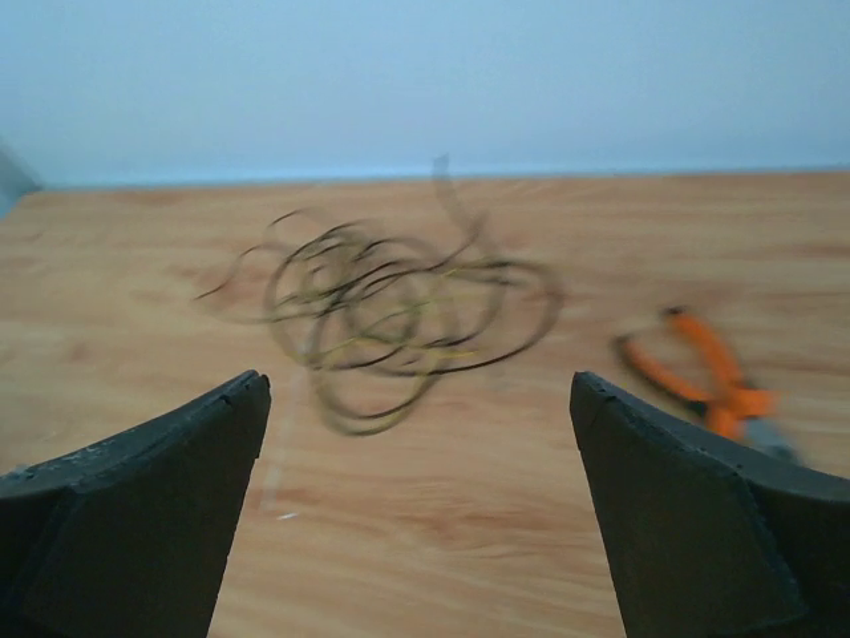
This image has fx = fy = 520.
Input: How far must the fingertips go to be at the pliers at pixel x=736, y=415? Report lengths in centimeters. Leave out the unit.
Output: 26.6
